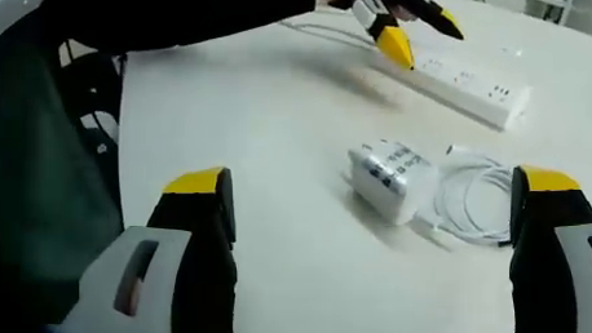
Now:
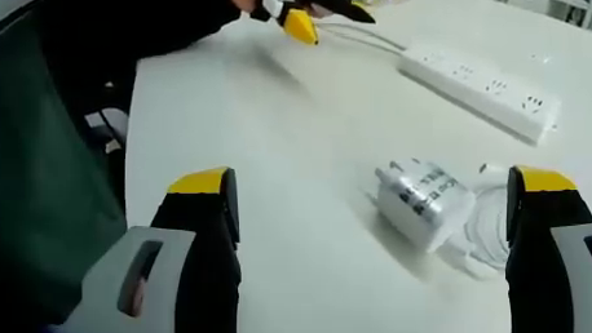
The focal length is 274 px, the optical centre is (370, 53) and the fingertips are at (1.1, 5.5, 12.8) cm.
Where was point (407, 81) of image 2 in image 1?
[377, 74]
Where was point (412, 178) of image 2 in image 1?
[381, 156]
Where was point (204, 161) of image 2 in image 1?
[196, 160]
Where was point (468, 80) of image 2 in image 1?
[436, 72]
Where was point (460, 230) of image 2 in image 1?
[428, 204]
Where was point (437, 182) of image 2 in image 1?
[403, 159]
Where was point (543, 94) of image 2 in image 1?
[512, 84]
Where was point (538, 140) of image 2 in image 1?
[504, 126]
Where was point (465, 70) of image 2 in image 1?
[434, 63]
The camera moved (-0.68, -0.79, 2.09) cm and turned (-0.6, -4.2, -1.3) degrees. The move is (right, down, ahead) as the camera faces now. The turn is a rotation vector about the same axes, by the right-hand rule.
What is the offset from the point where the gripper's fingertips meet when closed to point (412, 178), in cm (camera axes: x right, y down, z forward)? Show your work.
Match in image 1: (381, 156)
Lens distortion: too large to triangulate
Depth by eye ≈ 13.6 cm
Right of the camera ≈ 2.3 cm
Down from the camera ≈ 6.8 cm
Offset = (right, down, depth) - fingertips = (2.3, 6.8, 13.6) - (1.1, 5.5, 12.8) = (1.2, 1.3, 0.8) cm
If I closed now, would that point be between the fingertips? maybe
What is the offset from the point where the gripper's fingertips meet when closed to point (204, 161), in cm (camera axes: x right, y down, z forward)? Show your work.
Match in image 1: (196, 160)
Lens distortion: too large to triangulate
Depth by eye ≈ 16.2 cm
Right of the camera ≈ -12.1 cm
Down from the camera ≈ 7.9 cm
Offset = (right, down, depth) - fingertips = (-12.1, 7.9, 16.2) - (1.1, 5.5, 12.8) = (-13.2, 2.4, 3.4) cm
If I closed now, would that point be between the fingertips? no
